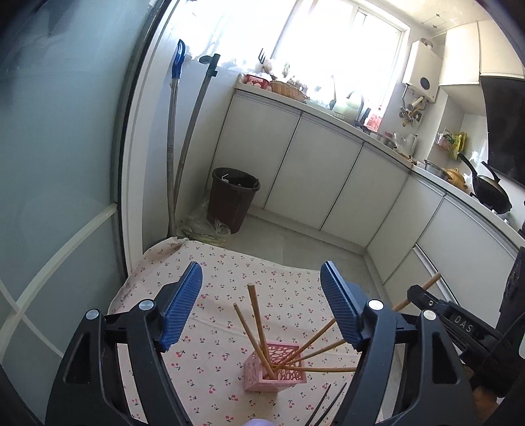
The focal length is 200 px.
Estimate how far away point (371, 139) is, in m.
1.005
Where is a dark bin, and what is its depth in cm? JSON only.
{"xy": [230, 199], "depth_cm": 97.5}
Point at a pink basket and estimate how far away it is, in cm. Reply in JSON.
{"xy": [285, 376], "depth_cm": 25.1}
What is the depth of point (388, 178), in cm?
109.7
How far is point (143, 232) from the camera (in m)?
0.601
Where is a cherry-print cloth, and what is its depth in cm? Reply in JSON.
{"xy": [205, 363], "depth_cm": 28.6}
